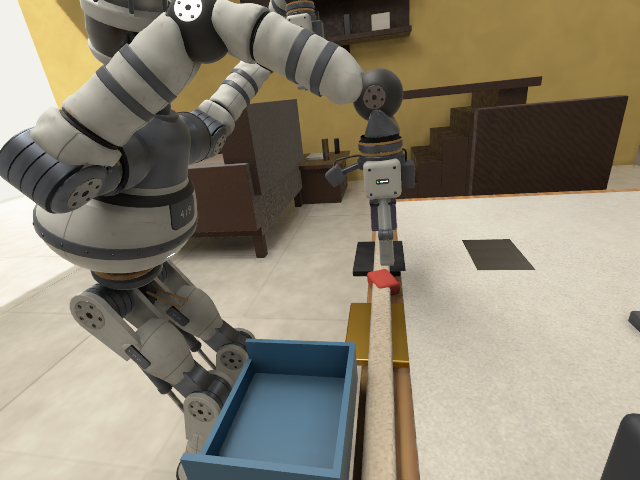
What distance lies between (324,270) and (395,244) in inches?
58.59

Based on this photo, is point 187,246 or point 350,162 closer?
point 187,246

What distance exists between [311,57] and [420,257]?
0.41m

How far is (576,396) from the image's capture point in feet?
1.14

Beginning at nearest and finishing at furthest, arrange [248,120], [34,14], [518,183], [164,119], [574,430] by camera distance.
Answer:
[574,430], [164,119], [518,183], [248,120], [34,14]

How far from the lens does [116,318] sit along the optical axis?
2.403ft

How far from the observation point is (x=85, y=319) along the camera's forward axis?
75.1 cm

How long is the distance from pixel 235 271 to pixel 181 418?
3.799 feet

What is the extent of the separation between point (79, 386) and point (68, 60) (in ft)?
15.60

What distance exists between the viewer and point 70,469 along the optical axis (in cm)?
110.7

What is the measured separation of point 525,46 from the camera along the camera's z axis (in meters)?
3.50

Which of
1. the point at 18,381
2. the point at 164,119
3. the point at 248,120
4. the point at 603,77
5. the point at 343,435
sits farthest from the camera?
the point at 603,77

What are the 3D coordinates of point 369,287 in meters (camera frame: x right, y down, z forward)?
(0.089, 0.086, 0.605)

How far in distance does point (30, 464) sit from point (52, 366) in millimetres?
559

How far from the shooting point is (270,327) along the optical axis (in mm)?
1699

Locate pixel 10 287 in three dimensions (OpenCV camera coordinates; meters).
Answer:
(-2.248, 0.345, 2.439)

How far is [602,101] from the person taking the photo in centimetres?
96.9

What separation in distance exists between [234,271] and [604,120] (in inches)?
79.93

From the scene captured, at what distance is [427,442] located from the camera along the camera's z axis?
1.045 feet

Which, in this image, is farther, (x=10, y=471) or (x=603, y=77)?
(x=603, y=77)

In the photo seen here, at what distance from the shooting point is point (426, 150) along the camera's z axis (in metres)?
3.74

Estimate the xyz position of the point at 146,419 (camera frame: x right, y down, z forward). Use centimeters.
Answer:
(-65.1, 67.3, 125.9)

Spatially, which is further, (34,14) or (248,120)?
(34,14)
